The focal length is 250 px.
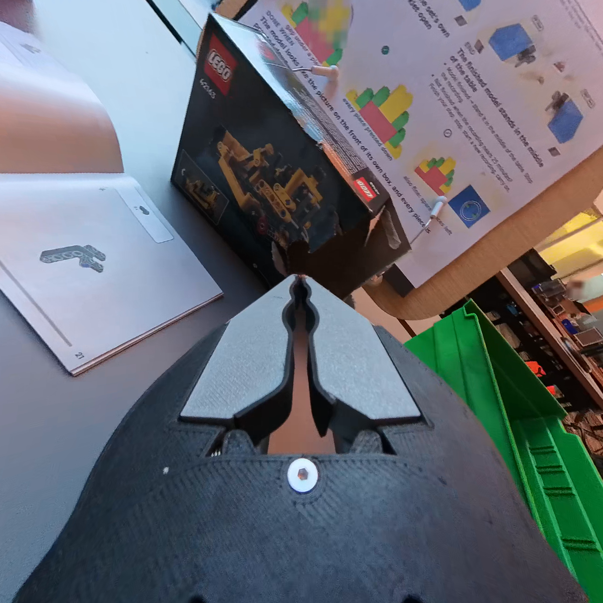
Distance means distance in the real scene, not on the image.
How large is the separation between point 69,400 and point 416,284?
260 mm

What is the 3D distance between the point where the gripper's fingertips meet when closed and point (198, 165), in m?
0.13

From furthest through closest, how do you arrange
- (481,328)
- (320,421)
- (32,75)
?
(481,328) → (32,75) → (320,421)

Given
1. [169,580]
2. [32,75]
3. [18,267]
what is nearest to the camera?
[169,580]

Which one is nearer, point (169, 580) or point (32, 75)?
point (169, 580)

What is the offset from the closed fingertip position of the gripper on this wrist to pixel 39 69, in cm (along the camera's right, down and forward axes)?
(-16.3, -13.1, 0.5)

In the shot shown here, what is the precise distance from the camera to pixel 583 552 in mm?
235

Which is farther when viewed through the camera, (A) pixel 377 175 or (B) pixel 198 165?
(A) pixel 377 175

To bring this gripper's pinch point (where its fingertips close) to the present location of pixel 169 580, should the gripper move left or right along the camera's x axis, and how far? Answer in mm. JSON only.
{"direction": "left", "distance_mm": 19}

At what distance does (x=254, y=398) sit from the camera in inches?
2.70

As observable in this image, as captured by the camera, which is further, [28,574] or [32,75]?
[32,75]

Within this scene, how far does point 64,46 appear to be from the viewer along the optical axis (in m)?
0.22

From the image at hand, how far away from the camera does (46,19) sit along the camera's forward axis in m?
0.23

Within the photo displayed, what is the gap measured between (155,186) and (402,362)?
0.766 feet

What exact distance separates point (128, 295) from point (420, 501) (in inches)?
6.73

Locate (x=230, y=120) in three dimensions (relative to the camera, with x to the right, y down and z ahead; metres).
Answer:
(-0.047, -0.119, 0.166)

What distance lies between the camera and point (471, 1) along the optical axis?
0.20 m

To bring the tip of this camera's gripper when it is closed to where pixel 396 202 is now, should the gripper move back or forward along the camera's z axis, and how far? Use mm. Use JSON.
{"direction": "forward", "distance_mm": 82}

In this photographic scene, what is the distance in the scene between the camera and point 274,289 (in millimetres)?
117

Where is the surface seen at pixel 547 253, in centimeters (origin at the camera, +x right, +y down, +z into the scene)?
(468.7, -90.6, 481.9)

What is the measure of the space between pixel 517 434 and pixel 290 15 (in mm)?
535

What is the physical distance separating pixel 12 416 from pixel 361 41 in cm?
33.4

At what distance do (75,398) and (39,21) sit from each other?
32.9 centimetres

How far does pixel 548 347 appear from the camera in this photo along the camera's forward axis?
1518mm

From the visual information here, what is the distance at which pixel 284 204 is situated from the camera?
17.9cm

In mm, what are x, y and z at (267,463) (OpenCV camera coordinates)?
(-7, 33, 52)

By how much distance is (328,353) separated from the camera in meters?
0.08
